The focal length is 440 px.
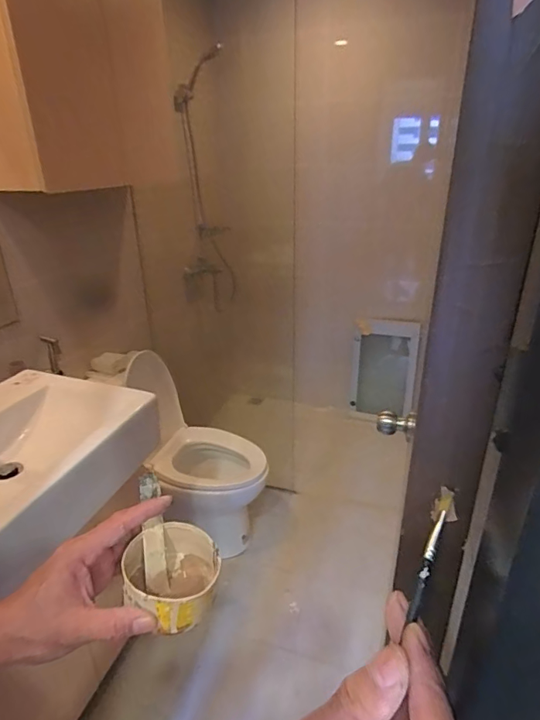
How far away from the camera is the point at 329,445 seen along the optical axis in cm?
241.0

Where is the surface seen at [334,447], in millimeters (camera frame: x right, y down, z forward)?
(349, 471, 2393)

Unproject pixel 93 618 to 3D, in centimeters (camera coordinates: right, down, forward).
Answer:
(-13.9, 20.4, 34.9)

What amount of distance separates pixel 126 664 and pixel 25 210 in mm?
1524

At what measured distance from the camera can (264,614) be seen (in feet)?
5.095

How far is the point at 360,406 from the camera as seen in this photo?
2.759 m

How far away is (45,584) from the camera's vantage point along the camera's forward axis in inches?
14.24

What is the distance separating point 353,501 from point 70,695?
1.271 meters

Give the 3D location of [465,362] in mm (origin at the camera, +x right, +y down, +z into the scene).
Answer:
(110, 2, 249)

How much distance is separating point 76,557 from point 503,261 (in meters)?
0.384

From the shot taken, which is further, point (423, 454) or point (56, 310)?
point (56, 310)

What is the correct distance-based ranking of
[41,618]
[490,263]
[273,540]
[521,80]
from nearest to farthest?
1. [521,80]
2. [490,263]
3. [41,618]
4. [273,540]

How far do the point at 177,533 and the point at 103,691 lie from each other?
1.428 metres

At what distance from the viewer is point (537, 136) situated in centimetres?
18.9

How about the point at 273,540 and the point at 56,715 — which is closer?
the point at 56,715

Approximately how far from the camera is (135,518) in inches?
15.54

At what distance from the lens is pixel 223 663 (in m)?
1.446

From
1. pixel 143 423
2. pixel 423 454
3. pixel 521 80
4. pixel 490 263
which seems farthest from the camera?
pixel 143 423

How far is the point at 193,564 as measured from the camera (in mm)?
430

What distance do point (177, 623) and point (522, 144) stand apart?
400mm

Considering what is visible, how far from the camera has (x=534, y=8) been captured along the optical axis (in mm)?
177

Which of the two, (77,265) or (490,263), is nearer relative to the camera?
(490,263)

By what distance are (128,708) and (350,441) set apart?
1.506 meters
